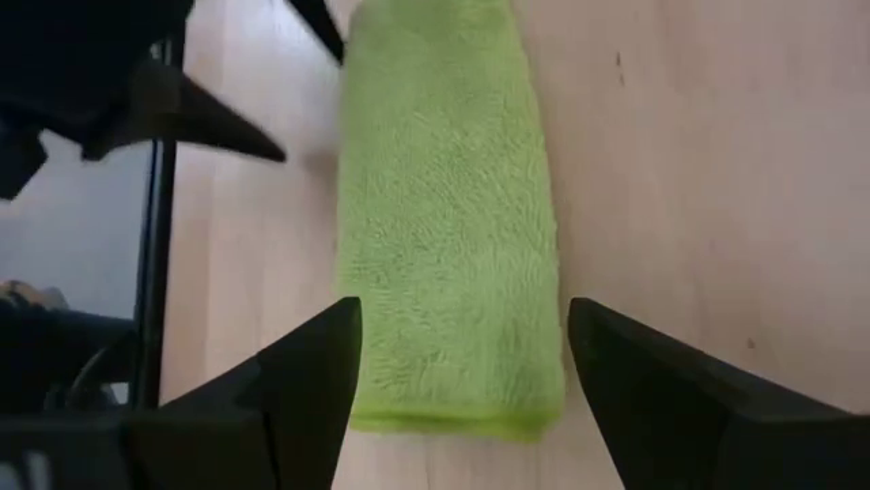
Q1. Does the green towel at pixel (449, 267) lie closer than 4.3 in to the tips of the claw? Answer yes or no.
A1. yes

